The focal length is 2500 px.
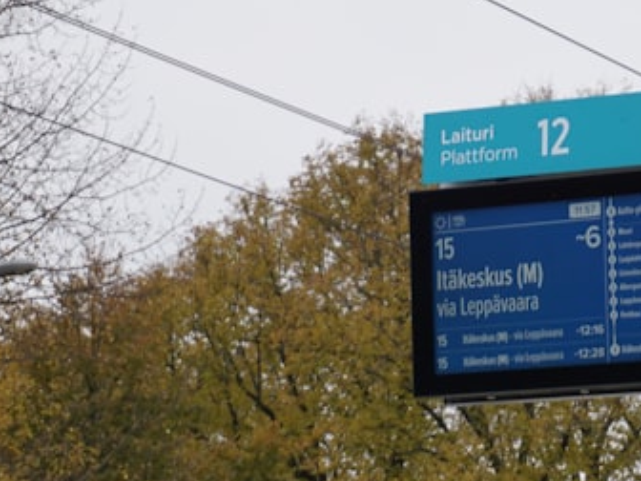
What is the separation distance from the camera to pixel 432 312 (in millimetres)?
13796

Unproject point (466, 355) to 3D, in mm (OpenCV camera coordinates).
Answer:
(785, 621, 13467)

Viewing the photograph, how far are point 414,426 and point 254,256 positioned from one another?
540 centimetres

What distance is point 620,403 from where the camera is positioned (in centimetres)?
3773

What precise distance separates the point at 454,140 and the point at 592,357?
139 centimetres

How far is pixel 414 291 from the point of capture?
14100 millimetres

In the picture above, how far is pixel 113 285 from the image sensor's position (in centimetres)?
3112

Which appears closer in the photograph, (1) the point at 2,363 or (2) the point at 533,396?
(2) the point at 533,396

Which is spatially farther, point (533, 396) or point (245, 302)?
point (245, 302)

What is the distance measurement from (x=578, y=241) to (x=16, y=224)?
17335 mm

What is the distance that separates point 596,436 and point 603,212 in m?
25.8

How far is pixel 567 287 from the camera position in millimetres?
13010

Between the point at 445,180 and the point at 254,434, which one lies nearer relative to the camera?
the point at 445,180

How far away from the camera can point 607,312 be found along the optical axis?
42.1 feet

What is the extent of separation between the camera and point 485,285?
13434mm

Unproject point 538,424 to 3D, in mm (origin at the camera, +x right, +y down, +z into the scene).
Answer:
(3305, 2785, 37862)

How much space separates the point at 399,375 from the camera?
39.4 m

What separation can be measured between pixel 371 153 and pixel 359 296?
2.82m

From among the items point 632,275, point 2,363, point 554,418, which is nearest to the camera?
point 632,275

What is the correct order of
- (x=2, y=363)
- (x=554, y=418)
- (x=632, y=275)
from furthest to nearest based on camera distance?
(x=554, y=418) > (x=2, y=363) > (x=632, y=275)

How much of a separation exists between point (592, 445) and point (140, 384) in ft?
32.5

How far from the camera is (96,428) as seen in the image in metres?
43.7

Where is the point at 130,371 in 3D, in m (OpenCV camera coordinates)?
(-3.39, 2.34, 44.93)
